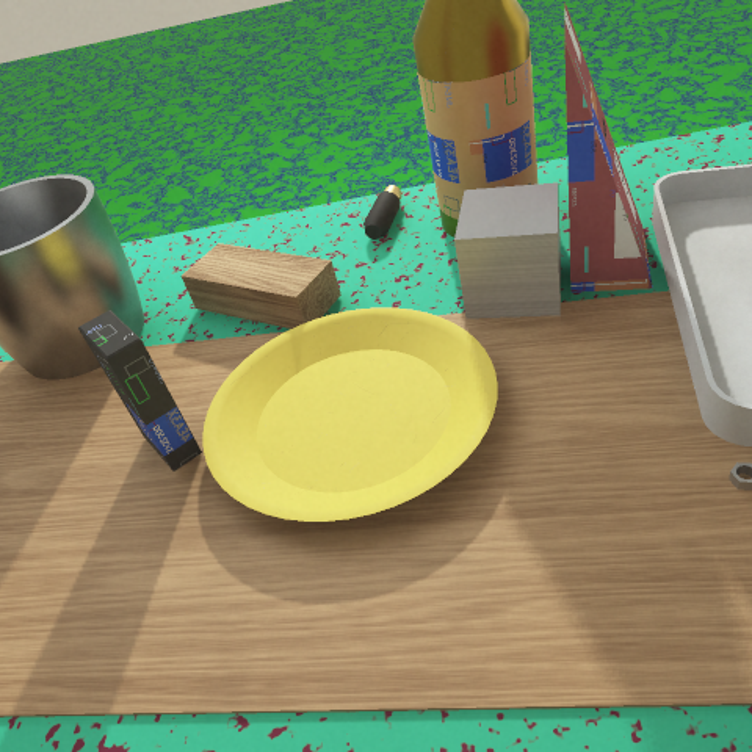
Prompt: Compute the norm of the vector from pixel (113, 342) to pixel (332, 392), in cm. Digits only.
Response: 10.6

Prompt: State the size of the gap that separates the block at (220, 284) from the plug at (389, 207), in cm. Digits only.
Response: 5.6

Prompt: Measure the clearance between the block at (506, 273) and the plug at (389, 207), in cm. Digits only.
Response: 7.1

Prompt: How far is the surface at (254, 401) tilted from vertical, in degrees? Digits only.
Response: 61

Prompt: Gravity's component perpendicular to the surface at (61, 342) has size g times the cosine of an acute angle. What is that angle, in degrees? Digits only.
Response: 82

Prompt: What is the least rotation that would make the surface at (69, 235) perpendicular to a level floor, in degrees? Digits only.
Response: 0

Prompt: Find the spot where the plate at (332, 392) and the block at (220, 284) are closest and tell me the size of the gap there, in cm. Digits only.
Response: 1.0

